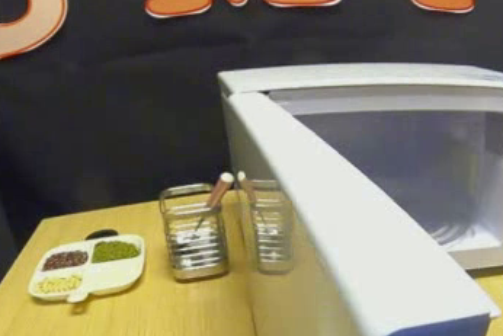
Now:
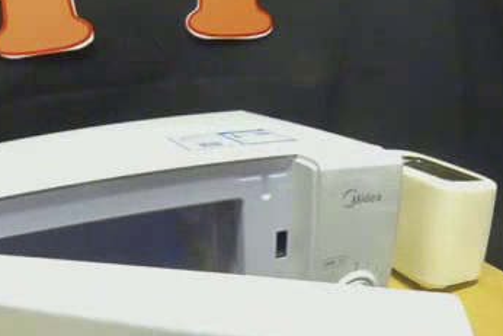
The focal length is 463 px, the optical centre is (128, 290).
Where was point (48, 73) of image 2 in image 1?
[304, 21]
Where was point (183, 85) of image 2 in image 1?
[409, 44]
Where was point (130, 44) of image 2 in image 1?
[365, 6]
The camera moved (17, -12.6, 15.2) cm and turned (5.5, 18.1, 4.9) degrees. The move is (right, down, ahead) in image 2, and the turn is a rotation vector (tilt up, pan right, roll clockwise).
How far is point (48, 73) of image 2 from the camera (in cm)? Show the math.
Match in image 1: (304, 21)
Lens distortion: too large to triangulate
Depth ≈ 62.1 cm
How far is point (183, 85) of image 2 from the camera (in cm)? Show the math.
Match in image 1: (409, 44)
Lens distortion: too large to triangulate
Depth ≈ 66.5 cm
